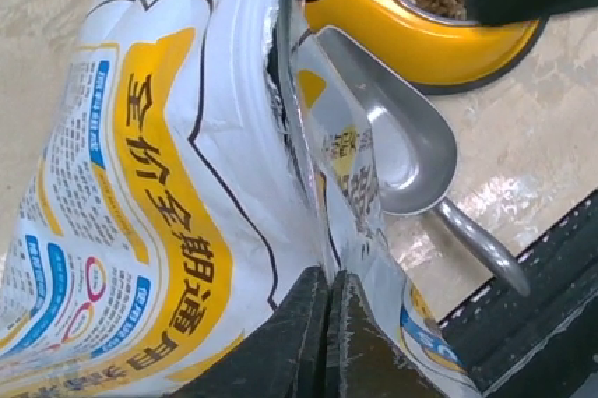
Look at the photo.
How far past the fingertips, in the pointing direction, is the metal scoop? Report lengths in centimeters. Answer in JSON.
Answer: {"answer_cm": 23.5}
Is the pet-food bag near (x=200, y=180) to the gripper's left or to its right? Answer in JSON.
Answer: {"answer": "left"}
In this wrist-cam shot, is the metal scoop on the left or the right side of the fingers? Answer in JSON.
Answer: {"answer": "right"}
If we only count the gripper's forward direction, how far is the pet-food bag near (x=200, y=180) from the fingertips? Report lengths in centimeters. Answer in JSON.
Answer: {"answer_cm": 2.0}
